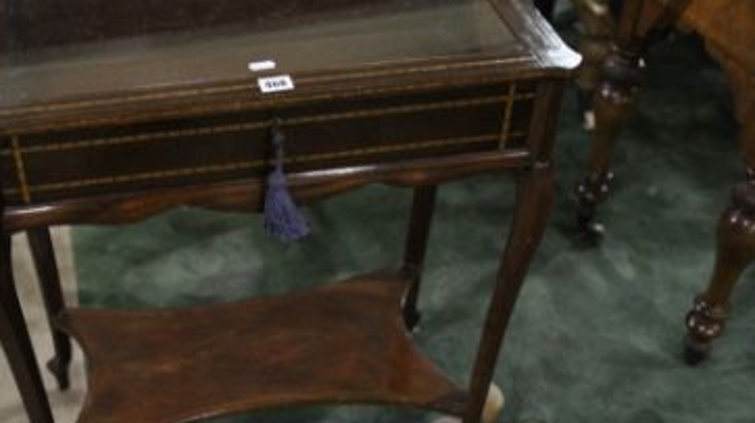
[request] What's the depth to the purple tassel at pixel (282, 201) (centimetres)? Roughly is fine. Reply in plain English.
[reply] The distance between the lens and the purple tassel at pixel (282, 201) is 138 centimetres.
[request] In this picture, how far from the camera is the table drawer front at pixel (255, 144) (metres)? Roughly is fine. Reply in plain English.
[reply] From the lens, the table drawer front at pixel (255, 144) is about 1.38 metres away.
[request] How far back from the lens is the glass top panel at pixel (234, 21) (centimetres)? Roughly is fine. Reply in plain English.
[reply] The range from the camera to the glass top panel at pixel (234, 21) is 149 centimetres.
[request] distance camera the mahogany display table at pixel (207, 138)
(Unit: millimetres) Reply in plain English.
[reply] The camera is separated from the mahogany display table at pixel (207, 138) by 1360 millimetres.
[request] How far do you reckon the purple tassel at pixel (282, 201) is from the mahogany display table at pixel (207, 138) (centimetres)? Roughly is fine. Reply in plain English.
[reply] The actual distance between the purple tassel at pixel (282, 201) and the mahogany display table at pixel (207, 138) is close to 10 centimetres.
